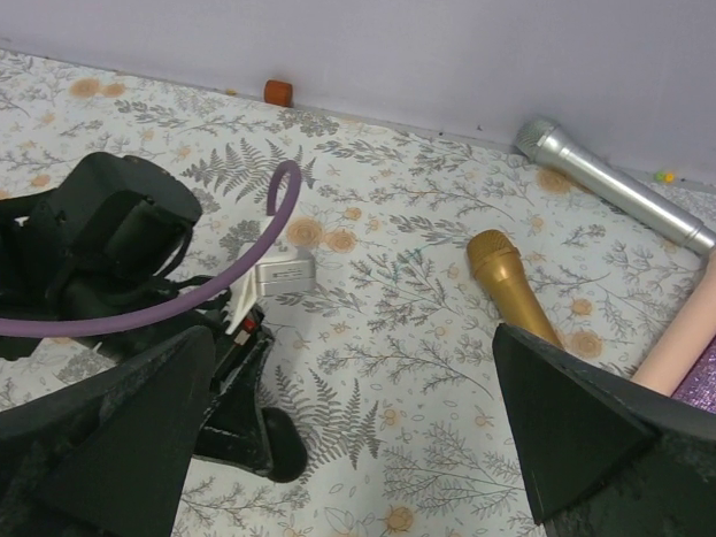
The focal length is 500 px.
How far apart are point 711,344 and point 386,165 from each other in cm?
37.1

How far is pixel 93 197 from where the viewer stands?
258mm

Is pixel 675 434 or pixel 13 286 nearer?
pixel 675 434

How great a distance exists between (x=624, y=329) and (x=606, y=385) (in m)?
0.44

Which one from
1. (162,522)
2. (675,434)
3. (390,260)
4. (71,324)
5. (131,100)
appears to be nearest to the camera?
(675,434)

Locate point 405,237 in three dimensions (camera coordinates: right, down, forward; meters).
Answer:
(0.050, -0.033, 0.531)

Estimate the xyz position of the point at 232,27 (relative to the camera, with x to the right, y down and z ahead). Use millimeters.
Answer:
(-148, -285, 586)

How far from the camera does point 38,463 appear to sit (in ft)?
0.22

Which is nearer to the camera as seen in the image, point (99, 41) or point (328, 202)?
point (328, 202)

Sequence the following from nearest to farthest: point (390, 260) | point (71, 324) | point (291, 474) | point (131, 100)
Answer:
point (71, 324) → point (291, 474) → point (390, 260) → point (131, 100)

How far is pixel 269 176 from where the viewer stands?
576 millimetres

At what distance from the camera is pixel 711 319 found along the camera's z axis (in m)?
0.45

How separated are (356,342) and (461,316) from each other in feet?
0.34

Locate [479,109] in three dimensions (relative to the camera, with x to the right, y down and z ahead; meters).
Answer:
(0.144, -0.188, 0.593)

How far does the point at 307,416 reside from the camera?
16.97 inches

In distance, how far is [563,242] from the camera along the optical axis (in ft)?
1.74

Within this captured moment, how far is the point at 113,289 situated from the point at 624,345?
43.7cm

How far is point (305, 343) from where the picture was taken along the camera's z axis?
0.47 metres

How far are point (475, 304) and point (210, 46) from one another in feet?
1.48

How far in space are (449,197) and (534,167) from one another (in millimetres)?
114

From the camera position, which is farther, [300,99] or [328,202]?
[300,99]

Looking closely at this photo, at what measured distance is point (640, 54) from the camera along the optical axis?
487 millimetres

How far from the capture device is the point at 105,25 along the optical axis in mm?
636
